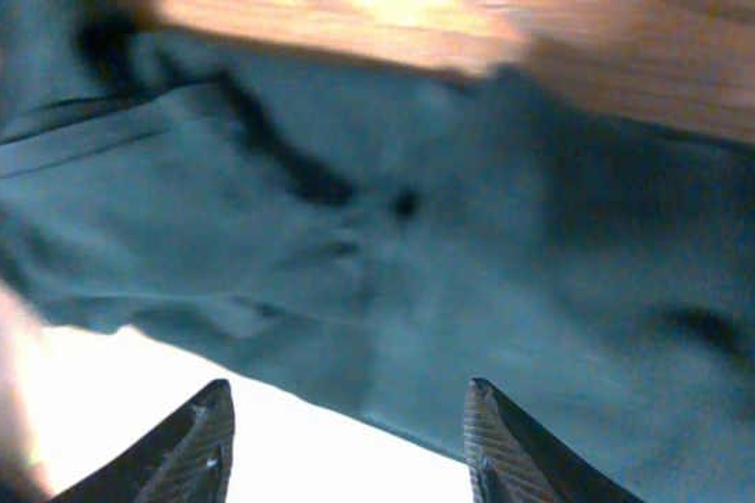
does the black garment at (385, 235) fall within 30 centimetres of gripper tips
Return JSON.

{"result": true}

